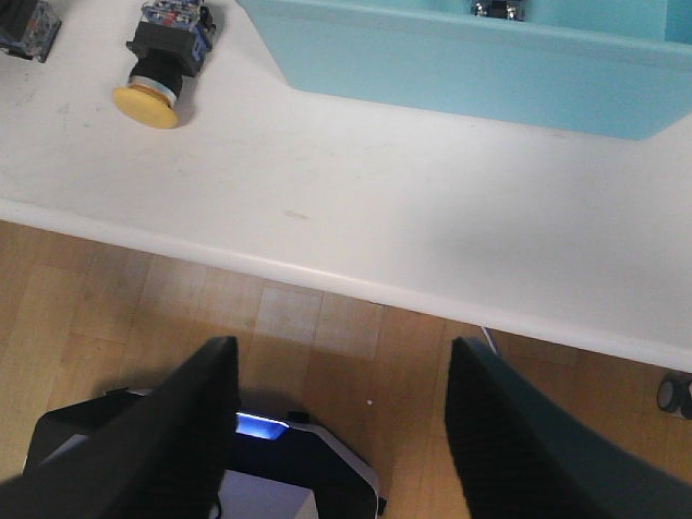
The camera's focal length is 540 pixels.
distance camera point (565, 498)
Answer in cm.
Close to 6.3 cm.
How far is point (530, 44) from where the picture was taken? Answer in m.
It's 0.230 m away.
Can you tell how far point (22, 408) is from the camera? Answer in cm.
Estimated at 103.9 cm.
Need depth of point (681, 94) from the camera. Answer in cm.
The depth is 24.8 cm.
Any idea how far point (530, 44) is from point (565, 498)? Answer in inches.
Looks like 8.3 in.
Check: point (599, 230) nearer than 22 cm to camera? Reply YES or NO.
NO.
